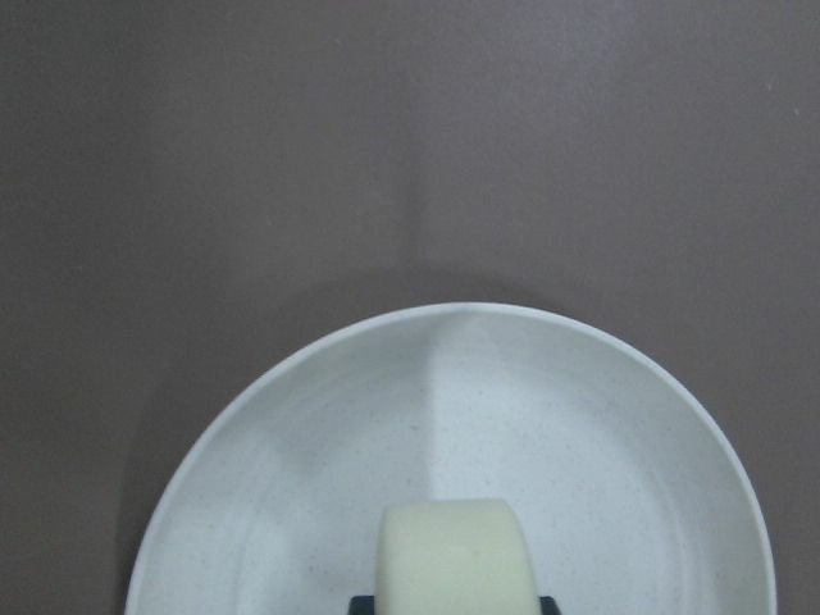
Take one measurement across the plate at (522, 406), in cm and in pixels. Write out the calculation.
Actual size ~ 17.6 cm
Edges: (185, 459), (737, 459)
Size in pixels = 737 - 185 = 552 px
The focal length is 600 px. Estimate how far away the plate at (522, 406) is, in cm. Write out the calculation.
Depth = focal length * actual size / size in pixels = 600 * 17.6 / 552 = 19.1 cm
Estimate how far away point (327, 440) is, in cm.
20.1
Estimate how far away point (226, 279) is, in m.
0.203
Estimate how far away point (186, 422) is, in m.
0.199
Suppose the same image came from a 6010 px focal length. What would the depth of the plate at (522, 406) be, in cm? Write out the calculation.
Depth = focal length * actual size / size in pixels = 6010 * 17.6 / 552 = 191.6 cm
